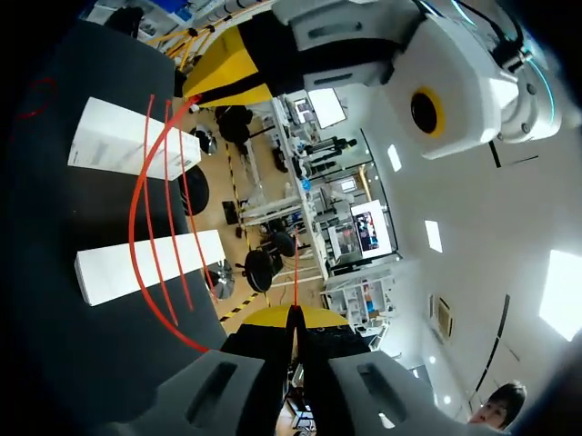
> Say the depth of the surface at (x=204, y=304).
Its depth is about 15.2 in.
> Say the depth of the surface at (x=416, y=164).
Its depth is about 114.3 in.
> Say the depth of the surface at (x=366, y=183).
Its depth is about 204.5 in.
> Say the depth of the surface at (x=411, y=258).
Its depth is about 159.5 in.
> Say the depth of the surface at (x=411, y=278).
Its depth is about 154.3 in.
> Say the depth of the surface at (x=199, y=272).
Its depth is about 16.1 in.
